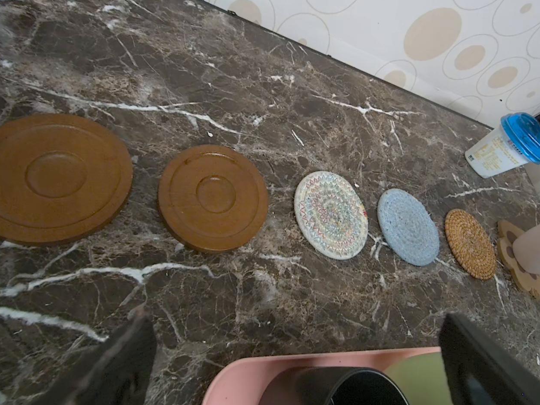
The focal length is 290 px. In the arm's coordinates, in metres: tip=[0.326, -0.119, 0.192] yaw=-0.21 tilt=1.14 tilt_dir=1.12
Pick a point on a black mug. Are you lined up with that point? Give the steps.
Black mug: at (329, 395)
Spot straight below the gripper: (191, 362)
Offset right in the picture ~ 0.065 m
Offset up in the picture ~ -0.018 m
Picture right, in the arm's axes = (cos(yaw), sin(yaw)) = (cos(-0.21), sin(-0.21)) = (0.978, -0.208)
Picture up, in the arm's axes = (-sin(yaw), cos(yaw)) = (0.208, 0.978)
Move = offset right * picture right + offset up * picture up = 0.065 * (0.978, -0.208) + (-0.018) * (0.208, 0.978) = (0.060, -0.031) m
New position = tip + move = (0.326, -0.119) + (0.060, -0.031) = (0.386, -0.150) m
Distance to move = sqrt(0.060**2 + (-0.031)**2) = 0.068 m
Lined up (within 0.02 m)? 0.068 >= 0.02, so no
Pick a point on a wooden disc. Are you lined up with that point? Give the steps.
Wooden disc: at (47, 171)
Spot straight below the gripper: (191, 362)
Offset right in the picture ~ -0.141 m
Offset up in the picture ~ 0.120 m
Picture right, in the arm's axes = (cos(yaw), sin(yaw)) = (cos(-0.21), sin(-0.21)) = (0.978, -0.208)
Picture up, in the arm's axes = (-sin(yaw), cos(yaw)) = (0.208, 0.978)
Move = offset right * picture right + offset up * picture up = -0.141 * (0.978, -0.208) + 0.120 * (0.208, 0.978) = (-0.113, 0.147) m
New position = tip + move = (0.326, -0.119) + (-0.113, 0.147) = (0.213, 0.028) m
Distance to move = sqrt((-0.113)**2 + 0.147**2) = 0.185 m
Lined up (within 0.02 m)? 0.185 >= 0.02, so no
